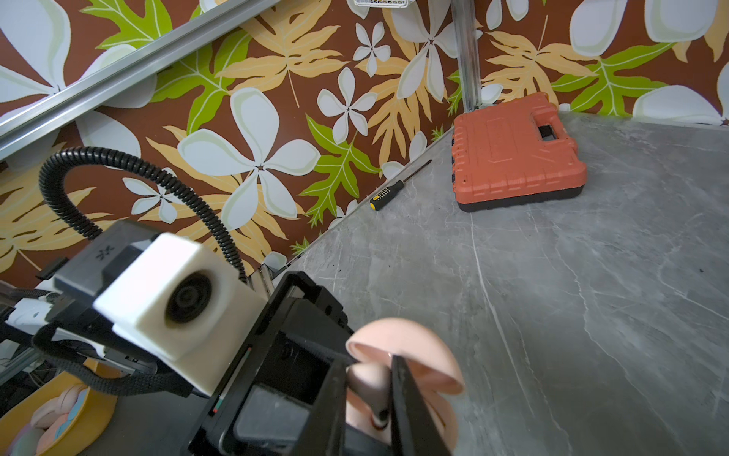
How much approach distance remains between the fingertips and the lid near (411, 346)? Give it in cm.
0.7 cm
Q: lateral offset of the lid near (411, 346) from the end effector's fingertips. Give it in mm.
18 mm to the right
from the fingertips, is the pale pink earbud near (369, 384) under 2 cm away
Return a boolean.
true
